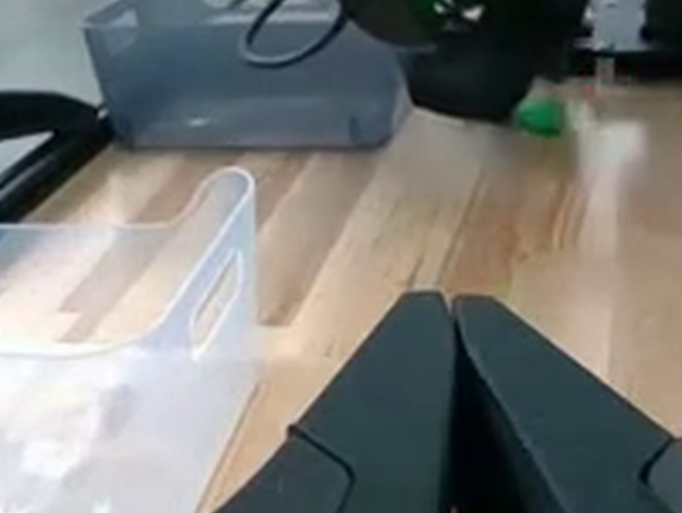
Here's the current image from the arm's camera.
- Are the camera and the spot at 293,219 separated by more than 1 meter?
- No.
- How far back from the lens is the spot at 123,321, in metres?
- 0.503 meters.
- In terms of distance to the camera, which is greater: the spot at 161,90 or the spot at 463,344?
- The spot at 161,90.
